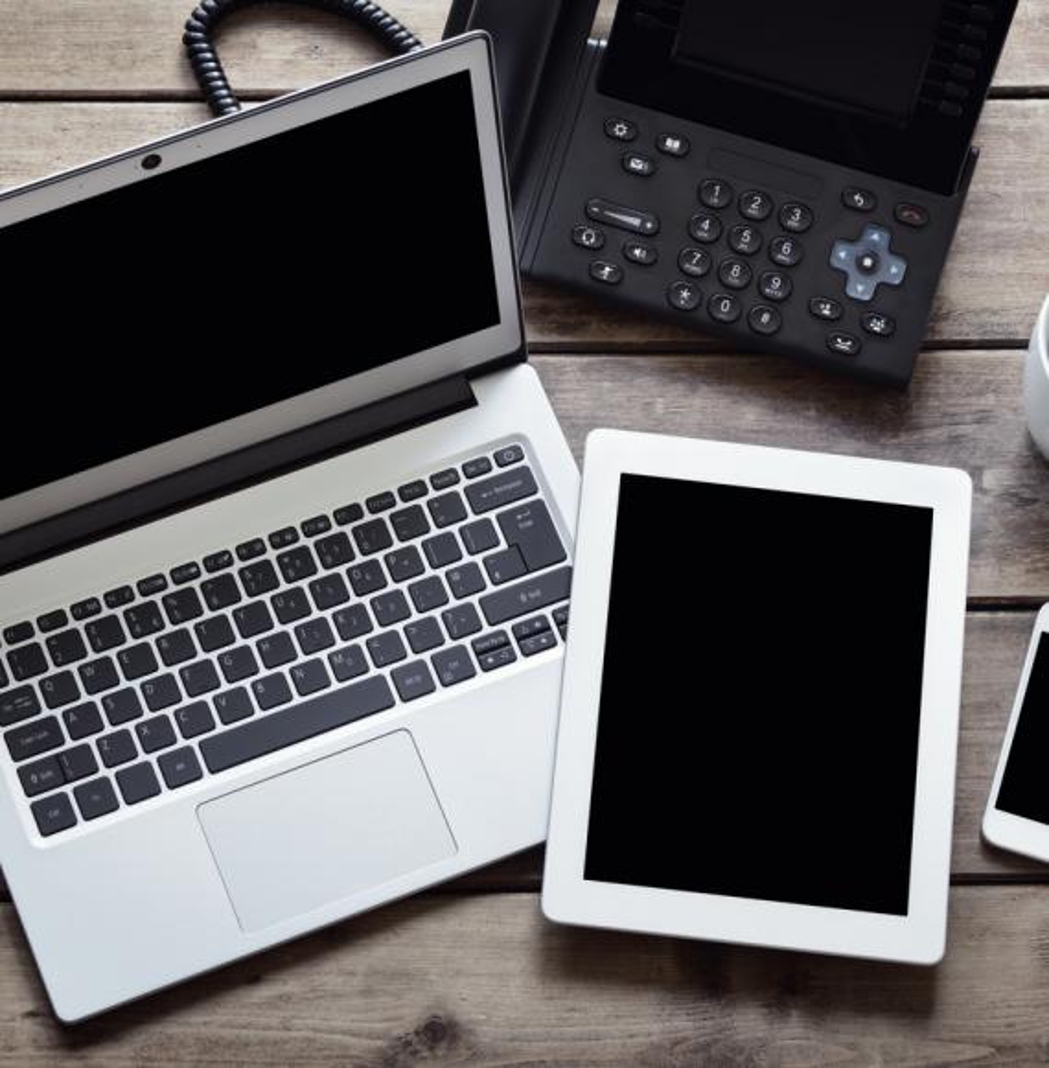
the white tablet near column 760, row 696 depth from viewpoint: 40.2 inches.
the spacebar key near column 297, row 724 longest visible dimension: 3.7 inches.
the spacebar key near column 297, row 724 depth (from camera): 40.0 inches.
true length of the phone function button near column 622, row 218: 1.5 inches.
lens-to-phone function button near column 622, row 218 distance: 42.0 inches.
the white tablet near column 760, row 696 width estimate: 7.5 inches.
